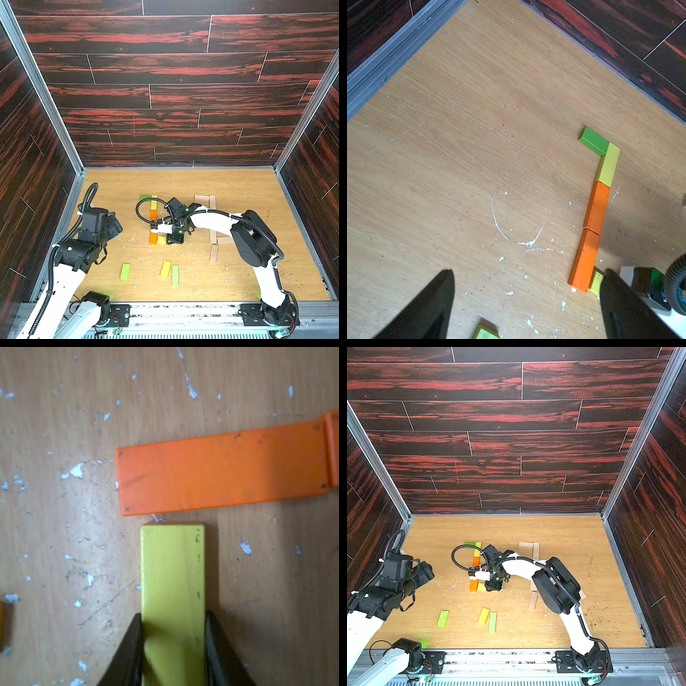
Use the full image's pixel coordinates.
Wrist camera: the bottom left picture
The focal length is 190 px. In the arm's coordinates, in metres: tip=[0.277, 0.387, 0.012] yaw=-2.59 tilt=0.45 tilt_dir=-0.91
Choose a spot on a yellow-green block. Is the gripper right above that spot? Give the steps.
Yellow-green block: pixel (172, 566)
Where the gripper would land: (170, 623)
Error right in the image ≈ 0.002 m
Error up in the image ≈ 0.029 m
Image right, in the arm's axes = (cos(yaw), sin(yaw)) = (cos(-2.59), sin(-2.59)) = (-0.852, -0.524)
Image up, in the arm's axes = (-sin(yaw), cos(yaw)) = (0.524, -0.852)
Move = error right · image right + error up · image up = 0.002 · (-0.852, -0.524) + 0.029 · (0.524, -0.852) = (0.013, -0.026) m
New position = tip + move = (0.277, 0.387) + (0.013, -0.026) = (0.290, 0.361) m
Length of the move = √(0.013² + (-0.026)²) = 0.029 m
Lined up (within 0.02 m)? 0.029 ≥ 0.02, so no
